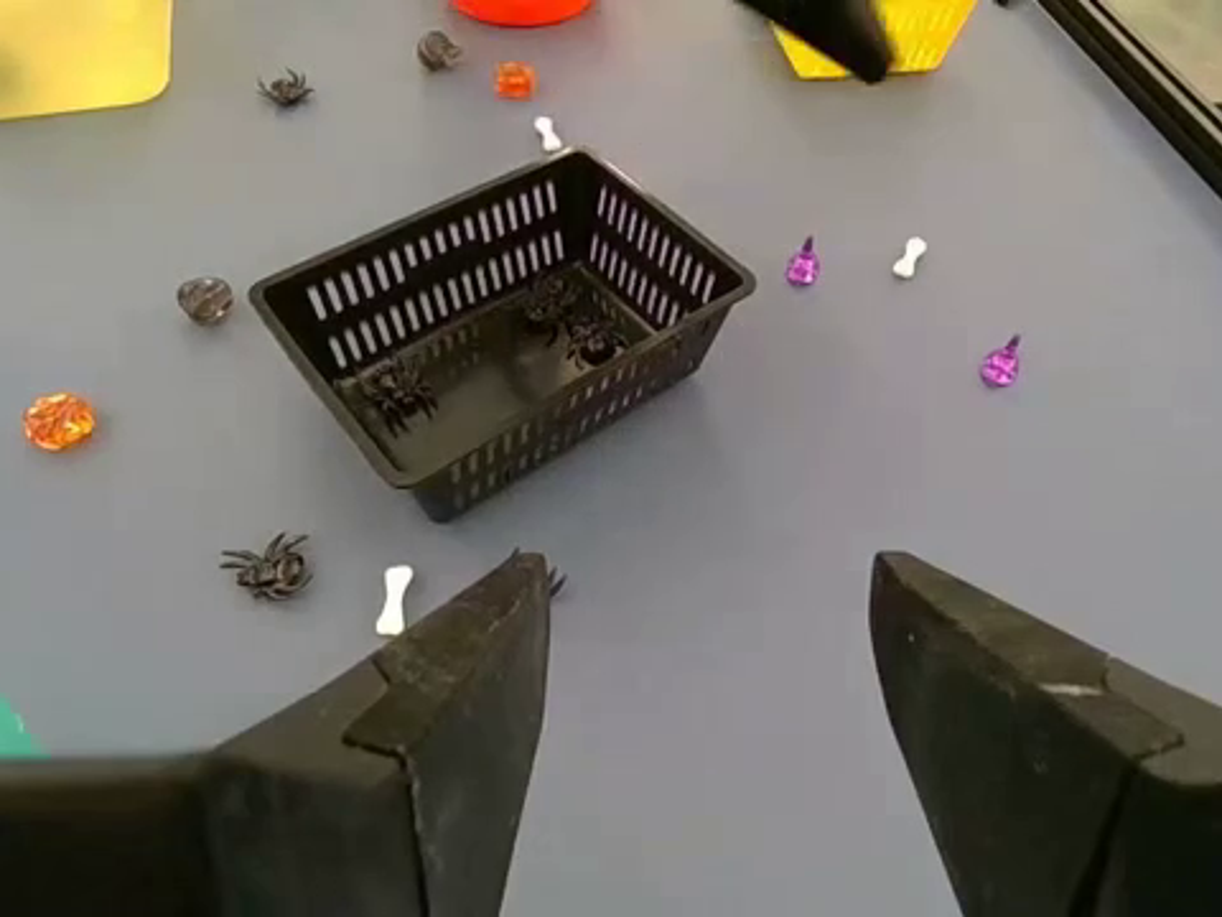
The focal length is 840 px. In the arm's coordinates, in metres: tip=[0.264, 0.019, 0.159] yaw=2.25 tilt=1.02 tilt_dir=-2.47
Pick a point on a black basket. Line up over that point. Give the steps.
Black basket: at (484, 329)
Spot straight below the gripper: (668, 873)
Offset right in the picture ≈ -0.075 m
Offset up in the picture ≈ 0.212 m
Picture right, in the arm's axes = (cos(yaw), sin(yaw)) = (cos(2.25), sin(2.25)) = (-0.628, 0.778)
Picture up, in the arm's axes = (-sin(yaw), cos(yaw)) = (-0.778, -0.628)
Move = offset right × picture right + offset up × picture up = -0.075 × (-0.628, 0.778) + 0.212 × (-0.778, -0.628) = (-0.118, -0.191) m
New position = tip + move = (0.264, 0.019) + (-0.118, -0.191) = (0.146, -0.172) m
Length of the move = √((-0.118)² + (-0.191)²) = 0.225 m
Lined up already (within 0.02 m)? 0.225 ≥ 0.02, so no
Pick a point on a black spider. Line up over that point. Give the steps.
Black spider: at (390, 385)
Spot straight below the gripper: (668, 873)
Offset right in the picture ≈ -0.109 m
Offset up in the picture ≈ 0.178 m
Picture right, in the arm's axes = (cos(yaw), sin(yaw)) = (cos(2.25), sin(2.25)) = (-0.628, 0.778)
Picture up, in the arm's axes = (-sin(yaw), cos(yaw)) = (-0.778, -0.628)
Move = offset right × picture right + offset up × picture up = -0.109 × (-0.628, 0.778) + 0.178 × (-0.778, -0.628) = (-0.070, -0.197) m
New position = tip + move = (0.264, 0.019) + (-0.070, -0.197) = (0.194, -0.178) m
Length of the move = √((-0.070)² + (-0.197)²) = 0.209 m
Lined up already (within 0.02 m)? 0.209 ≥ 0.02, so no
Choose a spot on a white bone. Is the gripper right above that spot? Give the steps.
White bone: at (406, 574)
Spot straight below the gripper: (668, 873)
Offset right in the picture ≈ -0.090 m
Offset up in the picture ≈ 0.093 m
Picture right, in the arm's axes = (cos(yaw), sin(yaw)) = (cos(2.25), sin(2.25)) = (-0.628, 0.778)
Picture up, in the arm's axes = (-sin(yaw), cos(yaw)) = (-0.778, -0.628)
Move = offset right × picture right + offset up × picture up = -0.090 × (-0.628, 0.778) + 0.093 × (-0.778, -0.628) = (-0.016, -0.128) m
New position = tip + move = (0.264, 0.019) + (-0.016, -0.128) = (0.248, -0.109) m
Length of the move = √((-0.016)² + (-0.128)²) = 0.129 m
Lined up (within 0.02 m)? 0.129 ≥ 0.02, so no
